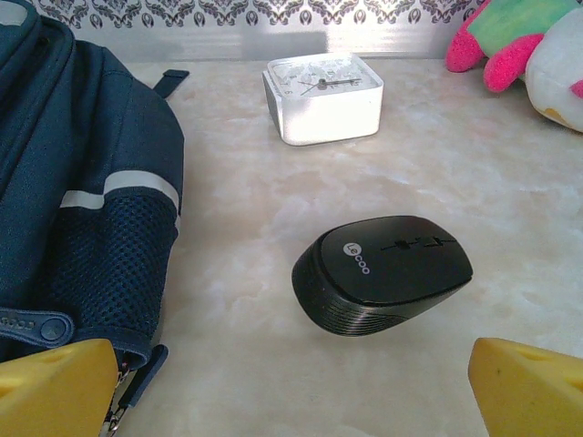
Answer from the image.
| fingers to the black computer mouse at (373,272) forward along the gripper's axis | 3.0 inches |
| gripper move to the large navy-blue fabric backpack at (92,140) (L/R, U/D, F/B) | Left 4.4 inches, then up 1.1 inches, then forward 5.2 inches |
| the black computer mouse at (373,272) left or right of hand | Right |
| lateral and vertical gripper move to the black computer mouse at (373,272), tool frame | Right 1.6 inches, then down 1.0 inches |
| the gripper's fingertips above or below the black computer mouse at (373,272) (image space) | Below |
